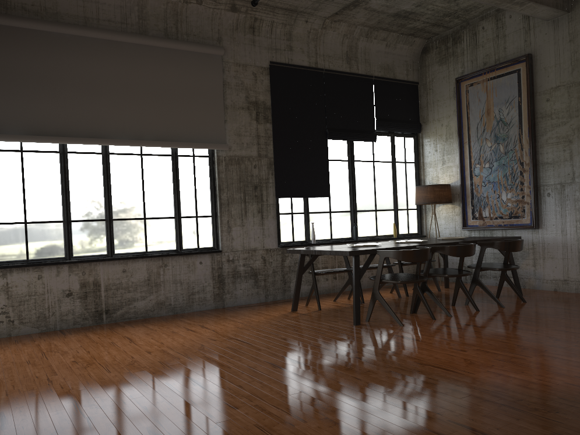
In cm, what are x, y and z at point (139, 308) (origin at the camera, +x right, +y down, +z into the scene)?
(-239, 144, 818)

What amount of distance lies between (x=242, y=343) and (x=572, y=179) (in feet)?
20.7

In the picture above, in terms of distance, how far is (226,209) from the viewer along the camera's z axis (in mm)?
9033

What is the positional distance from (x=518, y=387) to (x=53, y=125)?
22.6 ft

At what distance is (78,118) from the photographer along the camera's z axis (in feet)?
25.6

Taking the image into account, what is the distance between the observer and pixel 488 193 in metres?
10.1

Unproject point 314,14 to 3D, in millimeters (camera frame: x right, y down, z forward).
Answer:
(456, -3768, 9731)

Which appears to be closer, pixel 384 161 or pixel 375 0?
pixel 375 0

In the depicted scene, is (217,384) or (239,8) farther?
(239,8)

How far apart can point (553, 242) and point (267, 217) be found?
5.06m

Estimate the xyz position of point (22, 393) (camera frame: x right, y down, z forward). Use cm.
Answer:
(-238, 157, 455)

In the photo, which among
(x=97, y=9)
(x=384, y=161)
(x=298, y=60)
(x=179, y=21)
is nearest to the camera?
(x=97, y=9)

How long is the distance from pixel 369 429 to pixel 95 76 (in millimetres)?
6749

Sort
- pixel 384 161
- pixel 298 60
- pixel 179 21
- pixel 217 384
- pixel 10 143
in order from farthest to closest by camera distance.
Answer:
pixel 384 161, pixel 298 60, pixel 179 21, pixel 10 143, pixel 217 384

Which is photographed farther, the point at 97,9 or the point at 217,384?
the point at 97,9

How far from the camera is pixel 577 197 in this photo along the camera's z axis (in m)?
8.63

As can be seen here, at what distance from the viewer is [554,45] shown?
352 inches

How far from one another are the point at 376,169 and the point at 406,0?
10.9ft

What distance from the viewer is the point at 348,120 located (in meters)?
10.5

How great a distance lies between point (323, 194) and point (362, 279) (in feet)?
6.39

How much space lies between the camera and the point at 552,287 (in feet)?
29.7

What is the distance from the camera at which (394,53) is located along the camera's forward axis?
1121cm

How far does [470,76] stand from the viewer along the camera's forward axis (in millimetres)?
10426
